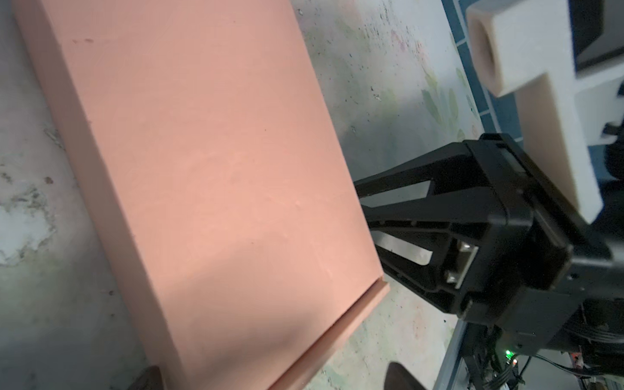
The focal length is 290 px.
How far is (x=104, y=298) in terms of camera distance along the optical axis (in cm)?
9.3

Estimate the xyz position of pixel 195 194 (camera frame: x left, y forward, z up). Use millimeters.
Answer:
(37, 86, 0)

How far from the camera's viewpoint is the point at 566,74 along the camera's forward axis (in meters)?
0.12

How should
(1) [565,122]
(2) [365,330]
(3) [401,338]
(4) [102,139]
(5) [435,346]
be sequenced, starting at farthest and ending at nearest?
(5) [435,346] → (3) [401,338] → (2) [365,330] → (1) [565,122] → (4) [102,139]

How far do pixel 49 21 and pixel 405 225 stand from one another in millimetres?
155

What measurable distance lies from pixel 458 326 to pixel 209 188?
0.31 metres

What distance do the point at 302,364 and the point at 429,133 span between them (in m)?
0.32

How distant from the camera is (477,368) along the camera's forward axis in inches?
11.68

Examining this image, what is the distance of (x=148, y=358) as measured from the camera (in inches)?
3.79

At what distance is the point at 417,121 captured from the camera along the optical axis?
343mm

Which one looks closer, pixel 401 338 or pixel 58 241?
pixel 58 241

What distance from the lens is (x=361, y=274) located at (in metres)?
0.14

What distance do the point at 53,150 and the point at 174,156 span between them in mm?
51

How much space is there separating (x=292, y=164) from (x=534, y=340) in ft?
0.44

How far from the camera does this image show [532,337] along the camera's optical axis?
0.14 m

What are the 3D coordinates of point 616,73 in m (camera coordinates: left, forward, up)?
(-0.102, 0.118, 0.039)

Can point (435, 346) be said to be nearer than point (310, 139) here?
No

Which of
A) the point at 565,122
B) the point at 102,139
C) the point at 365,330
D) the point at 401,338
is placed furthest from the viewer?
the point at 401,338

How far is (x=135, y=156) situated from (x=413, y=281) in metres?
0.15

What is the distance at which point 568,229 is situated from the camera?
0.13 meters

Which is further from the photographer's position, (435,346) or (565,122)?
(435,346)

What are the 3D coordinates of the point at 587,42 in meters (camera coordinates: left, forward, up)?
(-0.091, 0.115, 0.048)

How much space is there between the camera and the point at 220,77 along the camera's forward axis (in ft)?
0.34
